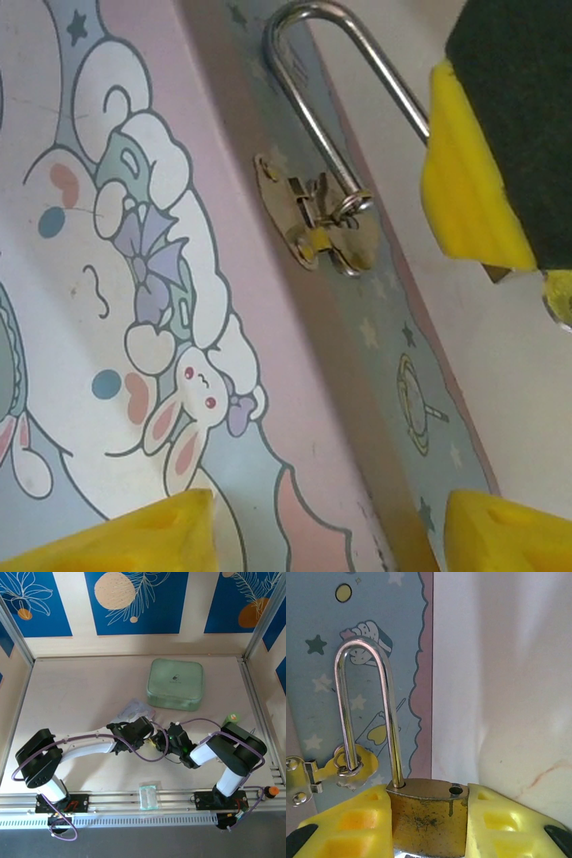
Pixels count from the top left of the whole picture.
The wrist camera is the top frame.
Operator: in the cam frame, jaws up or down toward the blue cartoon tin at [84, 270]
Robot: Up.
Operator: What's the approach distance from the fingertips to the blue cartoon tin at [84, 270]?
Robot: 0.026 m.
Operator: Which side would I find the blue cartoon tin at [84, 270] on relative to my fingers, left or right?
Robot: Left.
